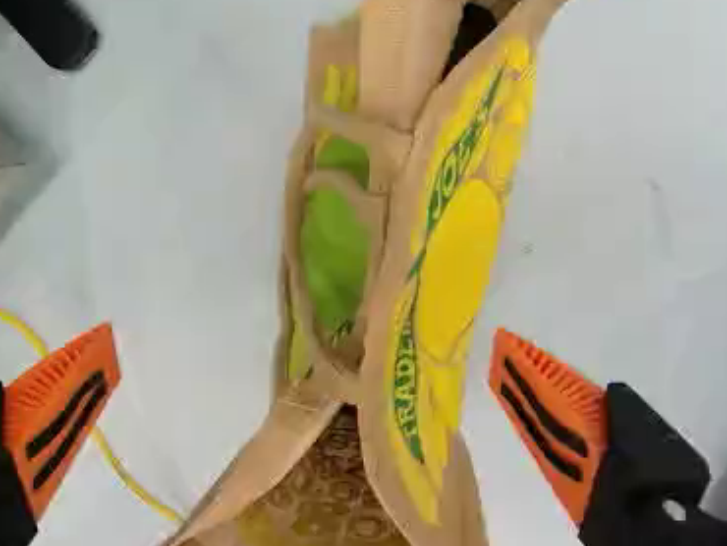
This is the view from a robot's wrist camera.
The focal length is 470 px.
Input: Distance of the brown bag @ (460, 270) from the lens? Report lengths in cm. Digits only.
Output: 42.7
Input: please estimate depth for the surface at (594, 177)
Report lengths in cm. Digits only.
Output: 51.0
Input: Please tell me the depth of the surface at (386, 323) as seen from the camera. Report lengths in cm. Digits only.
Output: 27.2
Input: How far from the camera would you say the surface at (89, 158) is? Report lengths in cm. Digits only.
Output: 53.8
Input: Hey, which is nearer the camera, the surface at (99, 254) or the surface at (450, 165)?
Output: surface at (450, 165)
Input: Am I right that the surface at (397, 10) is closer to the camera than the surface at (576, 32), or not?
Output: Yes.
